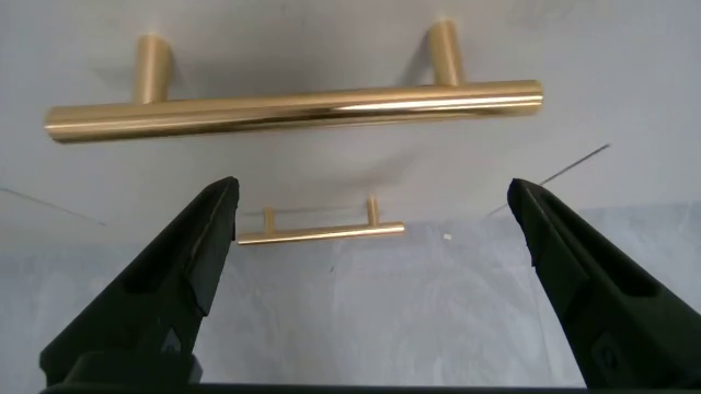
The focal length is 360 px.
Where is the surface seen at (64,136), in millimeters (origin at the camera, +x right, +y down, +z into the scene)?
(-91, -19, 113)

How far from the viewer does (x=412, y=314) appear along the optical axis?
48.8cm

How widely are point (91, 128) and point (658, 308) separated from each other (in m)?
0.160

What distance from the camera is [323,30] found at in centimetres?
12.8

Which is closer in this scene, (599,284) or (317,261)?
(599,284)

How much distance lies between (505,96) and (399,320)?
0.420 metres

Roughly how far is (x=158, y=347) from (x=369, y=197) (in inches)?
10.25

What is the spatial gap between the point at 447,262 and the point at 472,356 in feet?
0.418

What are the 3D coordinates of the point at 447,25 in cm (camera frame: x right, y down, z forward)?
(3.5, -6.1, 12.9)

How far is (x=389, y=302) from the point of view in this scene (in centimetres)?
49.2

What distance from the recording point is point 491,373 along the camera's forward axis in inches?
18.38

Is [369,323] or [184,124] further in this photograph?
[369,323]

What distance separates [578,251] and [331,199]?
245 mm

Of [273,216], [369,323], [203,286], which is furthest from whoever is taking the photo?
[369,323]

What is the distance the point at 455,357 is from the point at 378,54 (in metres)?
0.446

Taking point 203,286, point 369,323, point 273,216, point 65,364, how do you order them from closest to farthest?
point 65,364 < point 203,286 < point 273,216 < point 369,323

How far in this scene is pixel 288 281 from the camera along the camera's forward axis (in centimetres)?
49.2

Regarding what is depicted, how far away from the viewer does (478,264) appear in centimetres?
51.4

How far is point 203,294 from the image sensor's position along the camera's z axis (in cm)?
9.5

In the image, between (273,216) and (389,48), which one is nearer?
(389,48)

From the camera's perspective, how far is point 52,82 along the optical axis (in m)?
0.142

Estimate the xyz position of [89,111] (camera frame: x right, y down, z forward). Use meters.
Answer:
(-0.084, -0.027, 0.114)

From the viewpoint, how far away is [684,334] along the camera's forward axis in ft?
0.229
